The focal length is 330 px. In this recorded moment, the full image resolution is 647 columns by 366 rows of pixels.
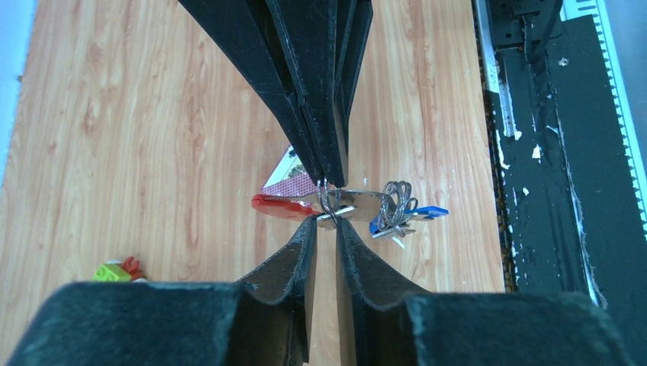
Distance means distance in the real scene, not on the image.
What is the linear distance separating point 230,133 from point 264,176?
8.0 centimetres

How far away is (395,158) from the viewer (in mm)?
382

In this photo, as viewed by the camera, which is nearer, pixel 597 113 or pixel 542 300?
pixel 542 300

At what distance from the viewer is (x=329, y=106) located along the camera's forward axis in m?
0.110

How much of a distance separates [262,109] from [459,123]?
9.67 inches

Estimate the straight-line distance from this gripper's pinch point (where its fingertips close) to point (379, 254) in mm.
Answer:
230

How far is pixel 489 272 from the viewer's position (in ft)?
1.104

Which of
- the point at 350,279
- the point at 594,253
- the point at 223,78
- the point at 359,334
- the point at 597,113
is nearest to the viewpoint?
the point at 359,334

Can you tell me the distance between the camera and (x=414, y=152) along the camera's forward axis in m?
0.378

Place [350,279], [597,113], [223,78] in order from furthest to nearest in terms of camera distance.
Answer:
1. [223,78]
2. [597,113]
3. [350,279]

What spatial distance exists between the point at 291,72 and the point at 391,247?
0.290 m

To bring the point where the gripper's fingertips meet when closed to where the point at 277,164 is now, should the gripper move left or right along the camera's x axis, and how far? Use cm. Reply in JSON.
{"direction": "left", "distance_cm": 6.4}

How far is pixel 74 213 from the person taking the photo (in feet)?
1.538

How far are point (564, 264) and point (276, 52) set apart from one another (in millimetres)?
353

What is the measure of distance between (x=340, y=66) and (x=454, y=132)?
0.936 feet

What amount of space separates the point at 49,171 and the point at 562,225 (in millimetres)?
683

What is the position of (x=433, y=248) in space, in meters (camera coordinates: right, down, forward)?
(0.112, 0.067, 0.353)

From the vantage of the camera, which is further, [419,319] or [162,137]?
[162,137]

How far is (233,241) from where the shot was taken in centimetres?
40.5

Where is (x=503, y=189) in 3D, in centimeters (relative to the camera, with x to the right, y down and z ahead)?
(18.7, 0.4, 35.3)

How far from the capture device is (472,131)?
36.9 cm

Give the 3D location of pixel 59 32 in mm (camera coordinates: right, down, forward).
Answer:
(-455, -260, 550)

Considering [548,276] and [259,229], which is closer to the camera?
[548,276]

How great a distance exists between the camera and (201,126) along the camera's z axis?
17.67 inches

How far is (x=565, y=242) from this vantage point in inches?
12.82

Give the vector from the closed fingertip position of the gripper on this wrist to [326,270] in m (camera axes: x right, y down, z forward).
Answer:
(-0.001, 0.078, 0.224)

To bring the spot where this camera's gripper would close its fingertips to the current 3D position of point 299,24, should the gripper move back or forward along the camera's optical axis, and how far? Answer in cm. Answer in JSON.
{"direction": "back", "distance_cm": 5.8}
